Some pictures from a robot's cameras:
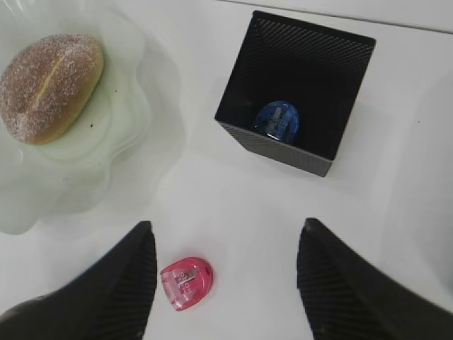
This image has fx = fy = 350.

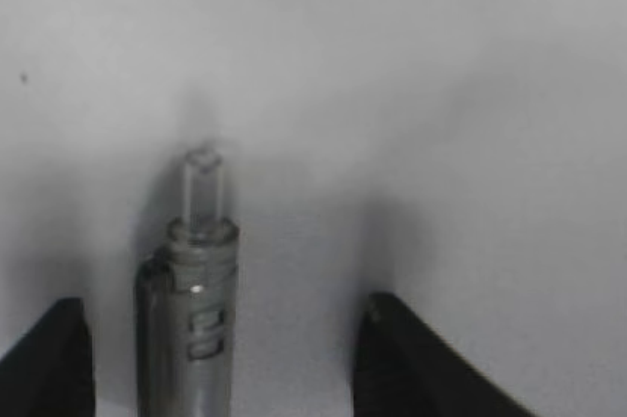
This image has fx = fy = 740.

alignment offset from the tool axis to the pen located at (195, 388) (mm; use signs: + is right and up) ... [-4, -6]
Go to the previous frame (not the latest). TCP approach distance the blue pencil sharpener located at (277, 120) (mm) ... 164
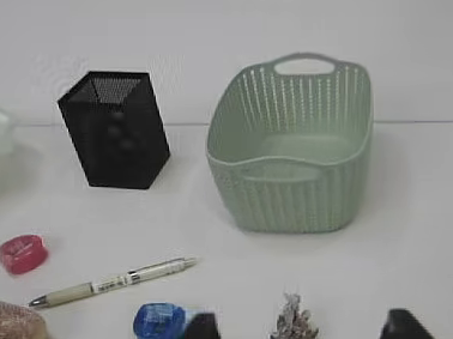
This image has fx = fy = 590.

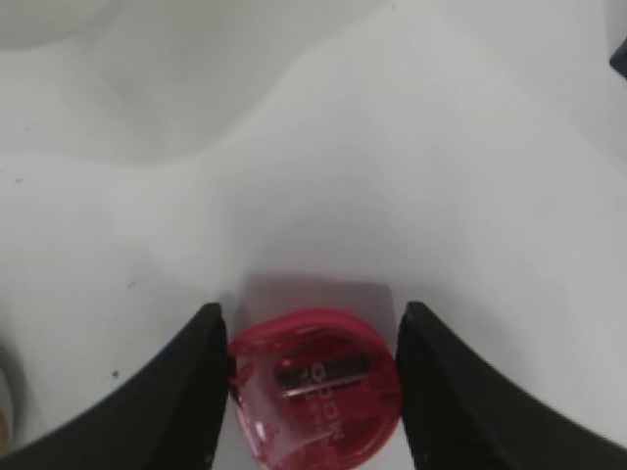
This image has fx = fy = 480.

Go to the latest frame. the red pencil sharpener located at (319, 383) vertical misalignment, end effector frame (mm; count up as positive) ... -5
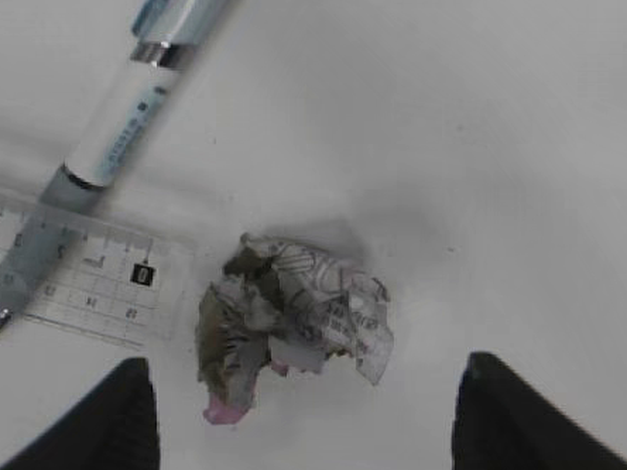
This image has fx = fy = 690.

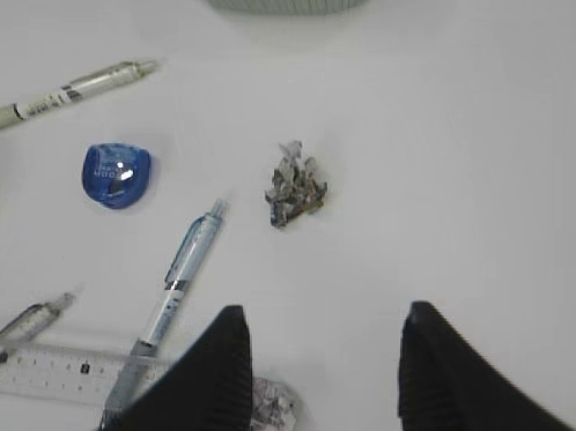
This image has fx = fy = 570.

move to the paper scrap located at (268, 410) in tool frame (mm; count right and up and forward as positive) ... [-26, -156, +133]
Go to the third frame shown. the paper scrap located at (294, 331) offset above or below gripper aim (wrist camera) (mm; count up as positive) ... -209
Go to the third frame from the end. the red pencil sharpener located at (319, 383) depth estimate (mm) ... 107
